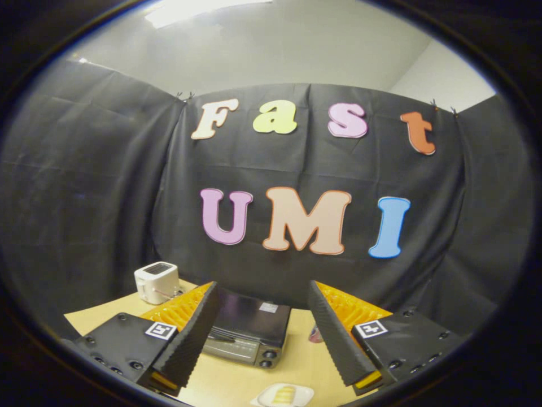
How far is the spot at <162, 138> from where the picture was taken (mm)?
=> Somewhere near 955 mm.
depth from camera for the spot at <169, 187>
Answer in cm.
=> 97.3 cm, roughly.
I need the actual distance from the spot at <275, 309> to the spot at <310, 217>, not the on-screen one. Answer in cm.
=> My estimate is 41.8 cm.
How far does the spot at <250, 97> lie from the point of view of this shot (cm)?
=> 89.0 cm.
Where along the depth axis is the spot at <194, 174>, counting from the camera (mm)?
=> 944 mm, roughly.
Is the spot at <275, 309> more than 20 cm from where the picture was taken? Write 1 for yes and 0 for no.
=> 1
